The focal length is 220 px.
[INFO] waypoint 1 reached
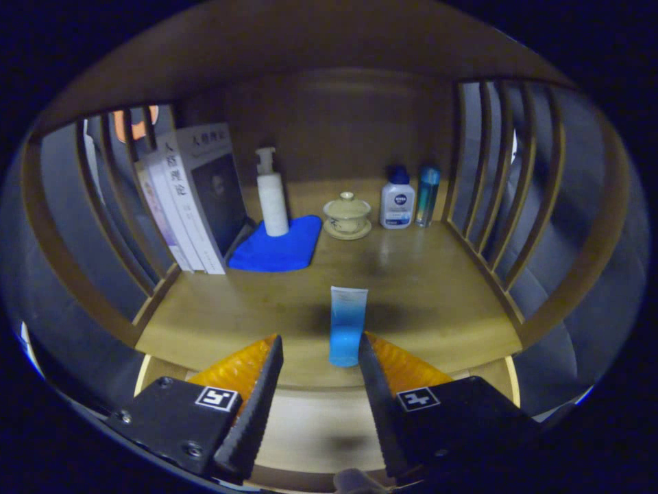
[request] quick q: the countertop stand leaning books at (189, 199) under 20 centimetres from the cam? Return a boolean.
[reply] False
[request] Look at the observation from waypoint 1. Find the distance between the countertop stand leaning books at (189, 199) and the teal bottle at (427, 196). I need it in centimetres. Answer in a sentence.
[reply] distance from the countertop stand leaning books at (189, 199) to the teal bottle at (427, 196) is roughly 40.5 centimetres
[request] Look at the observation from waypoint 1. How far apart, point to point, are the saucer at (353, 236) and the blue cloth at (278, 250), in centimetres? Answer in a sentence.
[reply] A string stretched from the saucer at (353, 236) to the blue cloth at (278, 250) would measure 13.1 centimetres.
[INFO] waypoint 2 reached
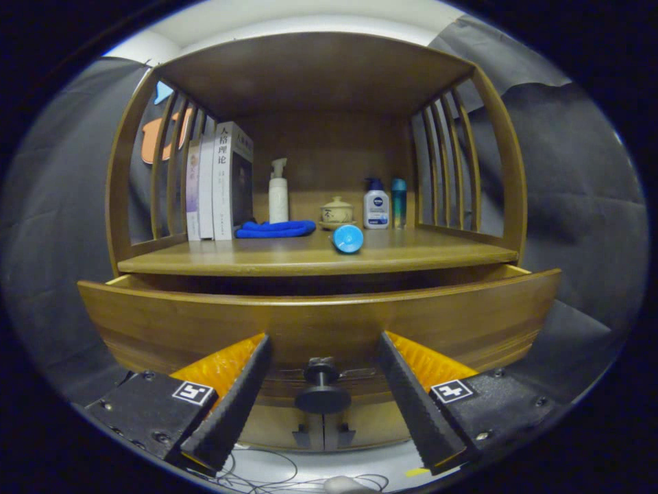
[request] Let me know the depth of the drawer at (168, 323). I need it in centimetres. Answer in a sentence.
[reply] From where the picture was taken, the drawer at (168, 323) is about 13.2 centimetres away.
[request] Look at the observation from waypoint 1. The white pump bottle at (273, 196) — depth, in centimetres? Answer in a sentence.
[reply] Relative to the camera, the white pump bottle at (273, 196) sits at a depth of 36.6 centimetres.
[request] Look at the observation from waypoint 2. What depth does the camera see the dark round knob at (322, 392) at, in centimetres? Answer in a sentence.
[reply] The camera sees the dark round knob at (322, 392) at a depth of 9.8 centimetres.
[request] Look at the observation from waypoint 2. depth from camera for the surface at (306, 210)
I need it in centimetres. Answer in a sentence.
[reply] From the look of it, the surface at (306, 210) is 53.6 centimetres from the camera.
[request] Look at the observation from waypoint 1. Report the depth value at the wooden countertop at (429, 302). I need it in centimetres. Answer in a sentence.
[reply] The z-distance from the camera to the wooden countertop at (429, 302) is 26.2 centimetres.
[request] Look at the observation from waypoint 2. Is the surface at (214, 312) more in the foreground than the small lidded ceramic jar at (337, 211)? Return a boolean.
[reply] True
